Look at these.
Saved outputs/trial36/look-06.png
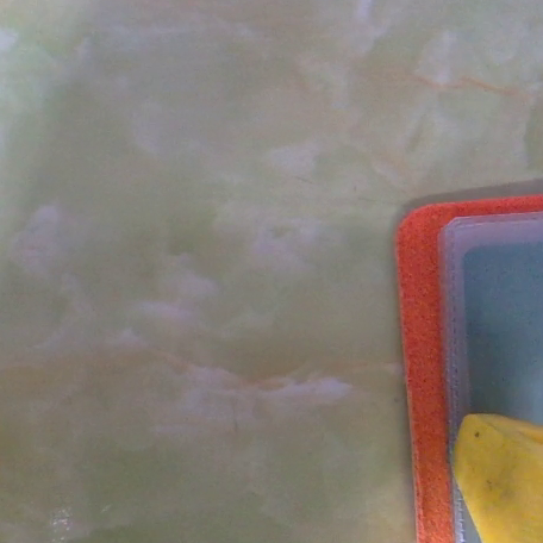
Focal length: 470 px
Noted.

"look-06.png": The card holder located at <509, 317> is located 0.06 meters from the end effector's fingertips.
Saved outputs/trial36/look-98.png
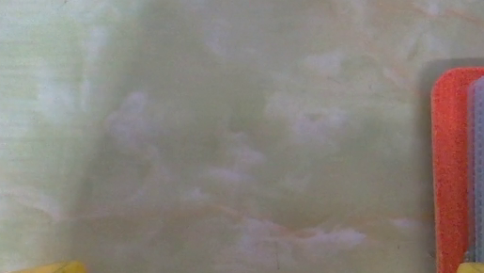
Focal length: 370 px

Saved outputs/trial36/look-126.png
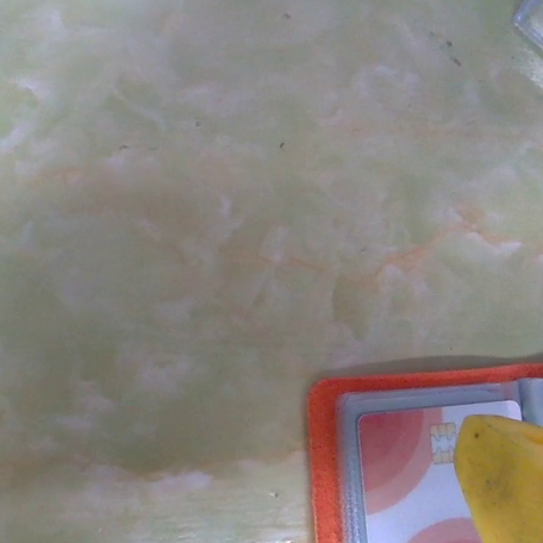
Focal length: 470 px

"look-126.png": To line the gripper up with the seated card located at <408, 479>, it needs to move 0.06 meters to the right.
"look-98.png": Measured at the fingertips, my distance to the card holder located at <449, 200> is 0.05 meters.
